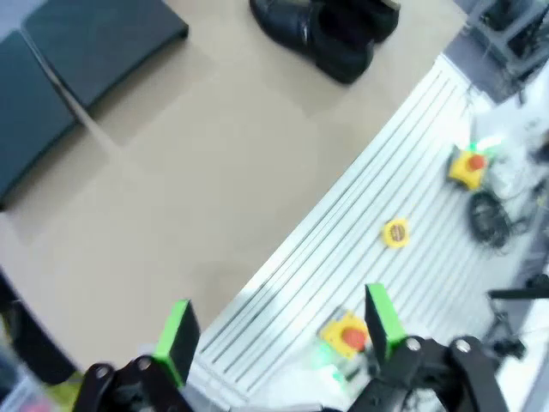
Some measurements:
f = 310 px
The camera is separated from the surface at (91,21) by 37.9 centimetres.
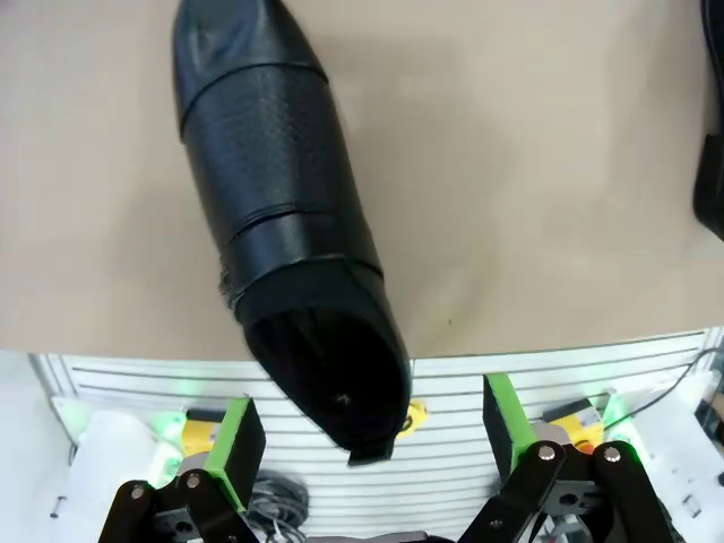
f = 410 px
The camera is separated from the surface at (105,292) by 26.4 centimetres.
